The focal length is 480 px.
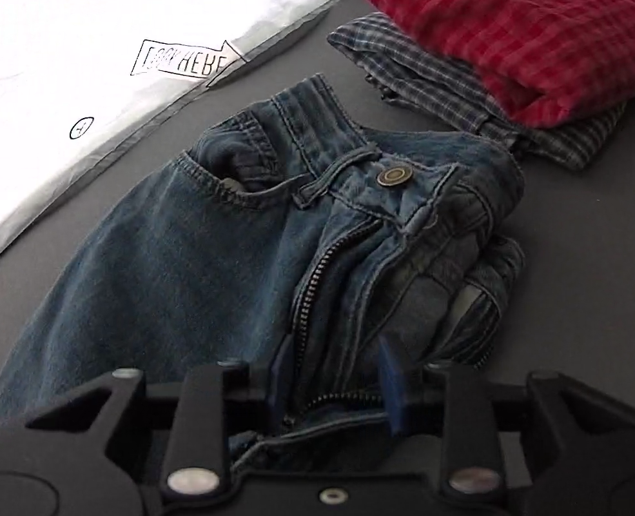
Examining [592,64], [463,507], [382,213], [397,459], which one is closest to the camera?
[463,507]

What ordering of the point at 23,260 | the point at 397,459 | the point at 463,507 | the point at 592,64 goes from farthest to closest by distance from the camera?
the point at 23,260
the point at 592,64
the point at 397,459
the point at 463,507

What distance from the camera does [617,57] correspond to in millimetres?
231

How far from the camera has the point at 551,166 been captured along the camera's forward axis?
27.2 centimetres

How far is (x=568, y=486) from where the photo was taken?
0.05 meters

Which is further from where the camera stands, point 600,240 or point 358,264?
point 600,240

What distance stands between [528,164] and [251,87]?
28.5 cm

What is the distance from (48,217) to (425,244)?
369mm

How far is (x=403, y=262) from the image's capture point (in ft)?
0.61

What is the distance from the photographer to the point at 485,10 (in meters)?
0.25

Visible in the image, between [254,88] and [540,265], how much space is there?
12.91 inches

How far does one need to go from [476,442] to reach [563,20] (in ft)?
0.86

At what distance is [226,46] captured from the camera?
46.5 centimetres

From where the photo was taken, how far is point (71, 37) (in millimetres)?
338

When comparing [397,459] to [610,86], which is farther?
[610,86]

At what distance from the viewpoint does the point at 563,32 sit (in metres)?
0.23

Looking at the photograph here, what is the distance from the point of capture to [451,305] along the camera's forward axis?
19.3 cm

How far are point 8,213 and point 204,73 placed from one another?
24.5cm

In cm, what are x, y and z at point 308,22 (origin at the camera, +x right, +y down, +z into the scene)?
(-1.2, -26.5, 49.8)

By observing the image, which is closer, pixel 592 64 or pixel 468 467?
pixel 468 467

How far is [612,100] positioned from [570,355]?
158mm

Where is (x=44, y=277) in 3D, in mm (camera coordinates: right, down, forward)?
(-224, 19, 347)

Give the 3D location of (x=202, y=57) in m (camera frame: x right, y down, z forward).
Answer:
(-0.120, -0.204, 0.454)
